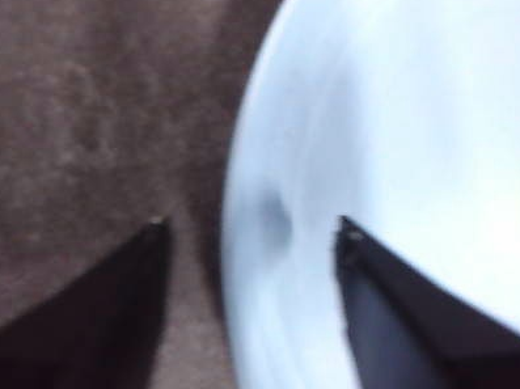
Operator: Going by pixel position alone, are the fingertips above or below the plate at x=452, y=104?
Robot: below
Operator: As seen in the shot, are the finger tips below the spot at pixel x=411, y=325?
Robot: no
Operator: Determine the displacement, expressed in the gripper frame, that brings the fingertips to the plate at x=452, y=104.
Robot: right: 5.4cm / up: 1.9cm / forward: 3.6cm
